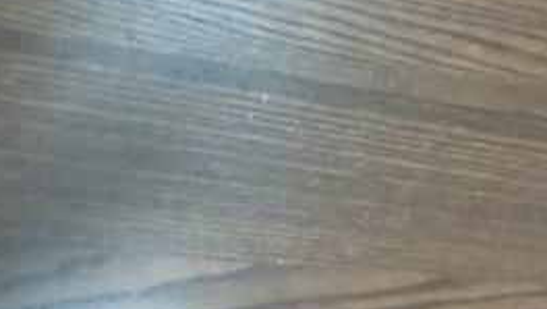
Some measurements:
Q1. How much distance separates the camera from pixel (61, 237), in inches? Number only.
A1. 11.6

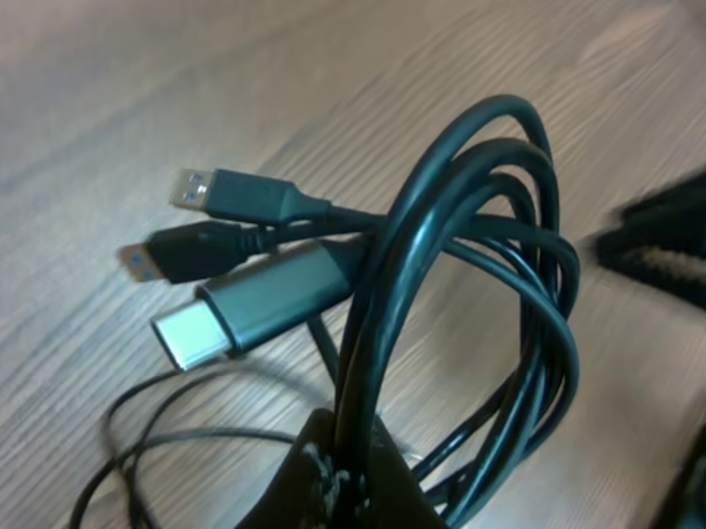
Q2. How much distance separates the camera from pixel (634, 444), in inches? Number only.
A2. 17.9

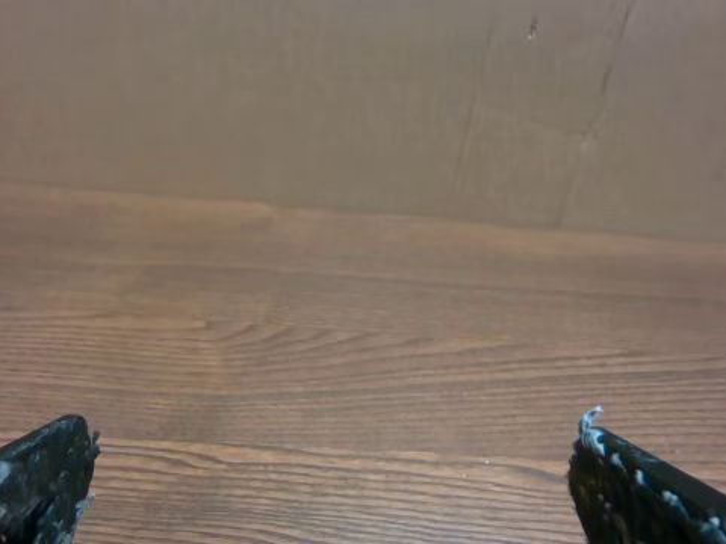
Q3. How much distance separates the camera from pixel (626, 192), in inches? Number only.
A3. 25.2

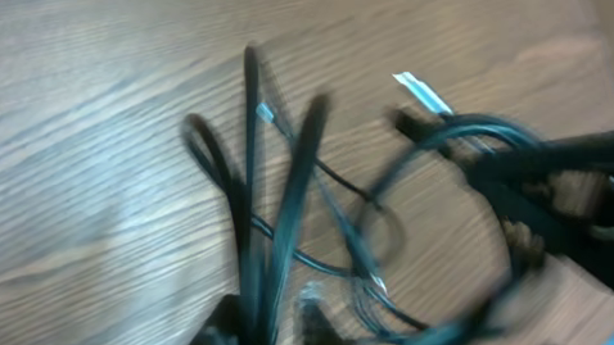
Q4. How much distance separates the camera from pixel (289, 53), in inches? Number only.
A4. 17.6

